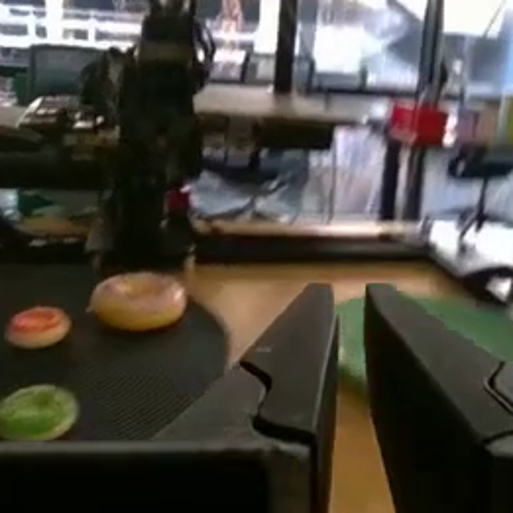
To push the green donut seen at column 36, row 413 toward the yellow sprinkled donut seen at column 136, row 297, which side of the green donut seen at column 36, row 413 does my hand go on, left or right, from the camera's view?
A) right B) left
B
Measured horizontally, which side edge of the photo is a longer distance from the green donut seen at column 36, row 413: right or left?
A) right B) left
A
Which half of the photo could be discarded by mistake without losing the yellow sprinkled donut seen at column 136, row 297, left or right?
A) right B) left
A
